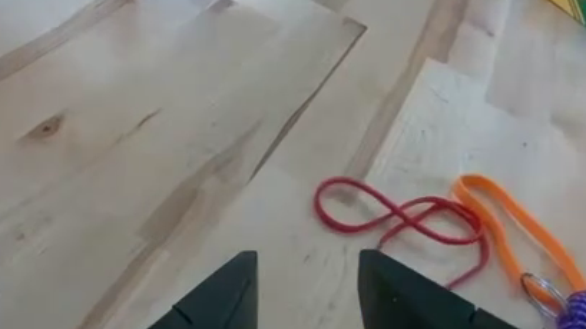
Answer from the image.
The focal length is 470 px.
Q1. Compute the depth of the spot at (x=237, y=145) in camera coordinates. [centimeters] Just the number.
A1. 21.4

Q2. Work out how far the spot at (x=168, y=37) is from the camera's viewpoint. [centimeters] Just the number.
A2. 25.5

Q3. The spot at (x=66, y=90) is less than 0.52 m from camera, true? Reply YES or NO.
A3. YES

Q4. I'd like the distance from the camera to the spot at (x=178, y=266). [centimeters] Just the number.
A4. 16.6

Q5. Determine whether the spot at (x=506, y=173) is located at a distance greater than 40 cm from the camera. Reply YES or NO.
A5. NO

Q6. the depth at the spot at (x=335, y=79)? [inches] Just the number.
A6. 10.6

